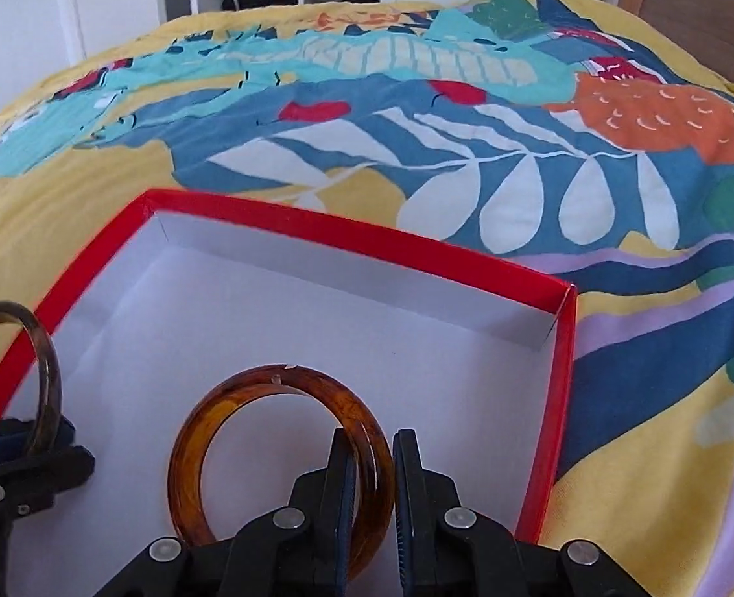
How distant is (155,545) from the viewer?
6.0 centimetres

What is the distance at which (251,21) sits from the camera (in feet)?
2.354

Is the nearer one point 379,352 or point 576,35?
point 379,352

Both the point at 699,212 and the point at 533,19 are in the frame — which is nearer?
the point at 699,212

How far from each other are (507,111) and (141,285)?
1.068ft

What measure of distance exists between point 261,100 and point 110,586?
376 mm

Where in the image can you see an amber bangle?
[262,390]

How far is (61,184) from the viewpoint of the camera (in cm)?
26.1

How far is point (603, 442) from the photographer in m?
0.114

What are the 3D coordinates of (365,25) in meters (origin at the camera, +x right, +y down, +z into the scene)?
(-0.005, -0.500, 0.607)

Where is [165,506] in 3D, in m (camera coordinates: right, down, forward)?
(-0.072, 0.071, 0.113)

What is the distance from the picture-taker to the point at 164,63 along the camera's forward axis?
505mm

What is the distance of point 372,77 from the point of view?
0.366 meters

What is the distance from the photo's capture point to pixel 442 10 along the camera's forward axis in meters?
0.710

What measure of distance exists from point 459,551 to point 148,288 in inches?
7.02

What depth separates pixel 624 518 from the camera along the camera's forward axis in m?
0.098

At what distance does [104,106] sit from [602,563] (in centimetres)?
60.5

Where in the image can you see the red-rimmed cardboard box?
(366, 237)

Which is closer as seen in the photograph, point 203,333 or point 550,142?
point 203,333
